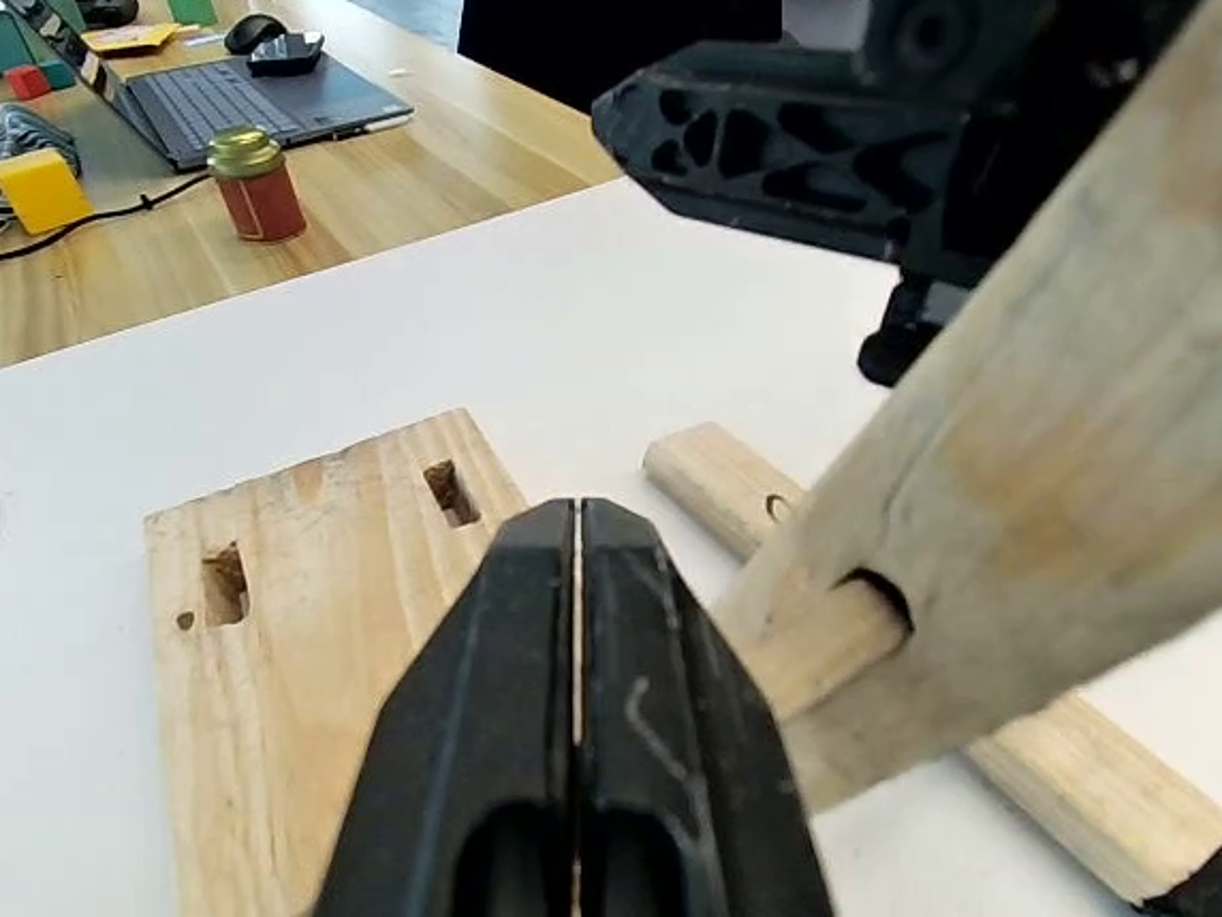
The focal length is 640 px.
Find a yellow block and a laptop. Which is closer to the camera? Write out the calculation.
Yellow block: pixel (37, 180), depth ≈ 51.3 cm
Laptop: pixel (174, 110), depth ≈ 67.4 cm
Compare the depths: 51.3 < 67.4
Closer: yellow block
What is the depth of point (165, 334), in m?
0.393
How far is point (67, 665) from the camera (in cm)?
24.5
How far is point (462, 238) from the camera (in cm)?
47.0
